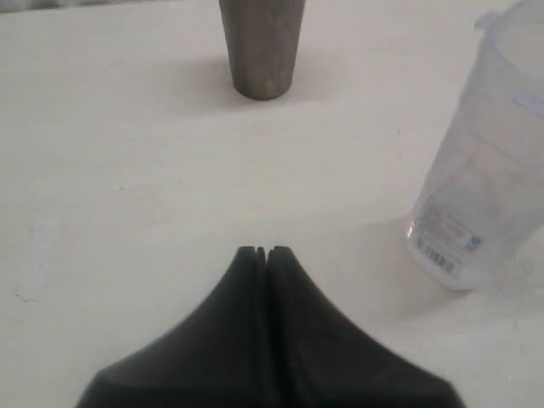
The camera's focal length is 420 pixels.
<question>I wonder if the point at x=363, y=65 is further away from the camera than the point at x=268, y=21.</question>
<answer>Yes</answer>
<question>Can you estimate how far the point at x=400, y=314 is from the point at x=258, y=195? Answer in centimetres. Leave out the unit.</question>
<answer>14.0</answer>
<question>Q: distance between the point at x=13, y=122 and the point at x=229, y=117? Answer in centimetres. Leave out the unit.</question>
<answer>19.3</answer>
